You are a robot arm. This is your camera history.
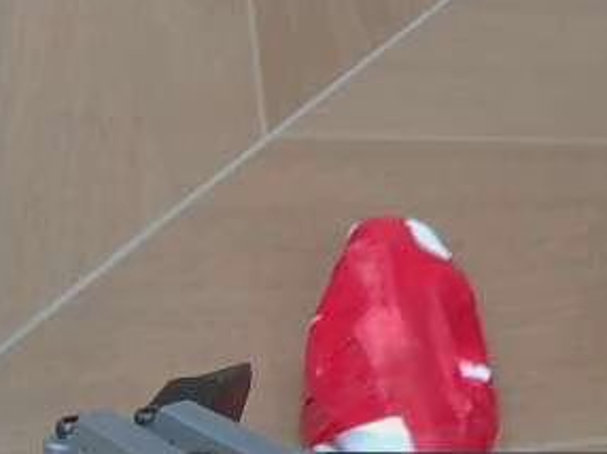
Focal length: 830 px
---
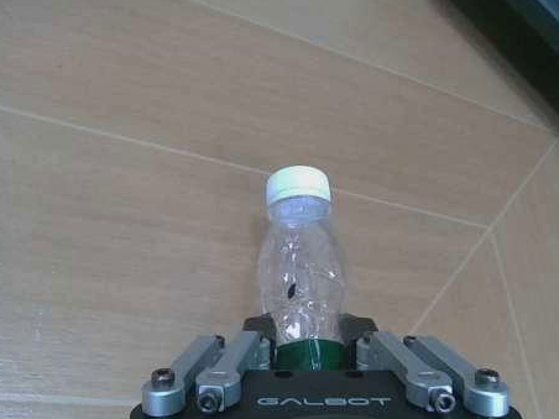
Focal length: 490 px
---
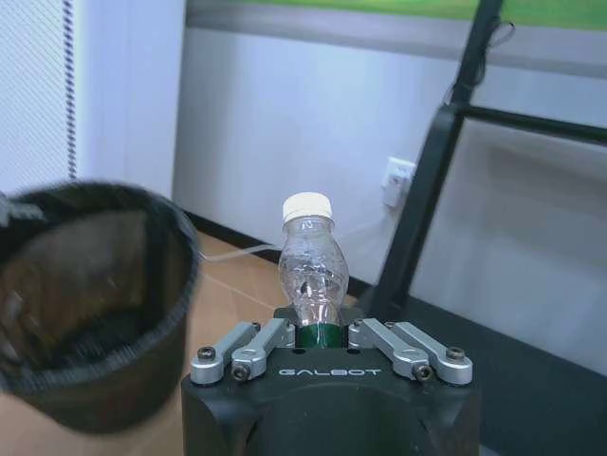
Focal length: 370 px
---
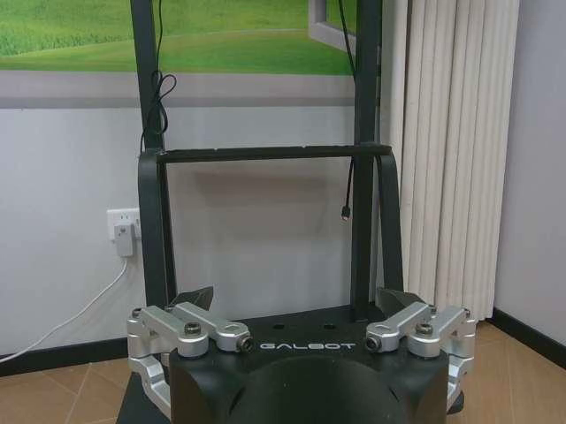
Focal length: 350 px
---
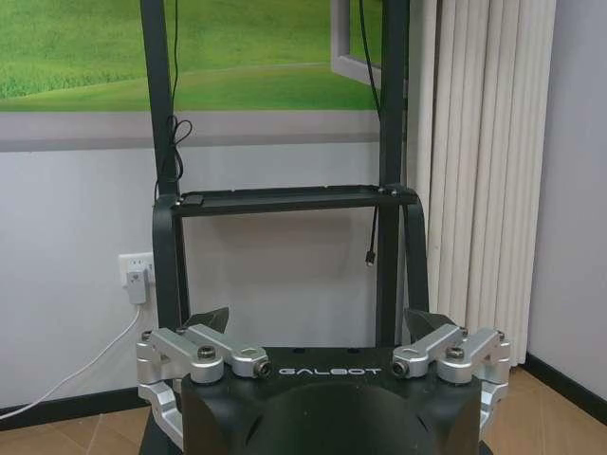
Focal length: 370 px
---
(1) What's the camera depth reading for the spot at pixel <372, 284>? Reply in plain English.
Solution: I'd say 111.7 cm.
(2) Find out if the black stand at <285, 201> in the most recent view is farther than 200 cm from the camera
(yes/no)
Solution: no
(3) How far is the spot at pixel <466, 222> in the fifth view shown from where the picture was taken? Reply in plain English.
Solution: Looks like 97.5 cm.
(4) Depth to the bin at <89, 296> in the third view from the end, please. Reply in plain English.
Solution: It's roughly 46.1 cm from the lens.
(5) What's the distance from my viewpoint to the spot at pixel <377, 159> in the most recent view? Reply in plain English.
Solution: Close to 103.9 cm.
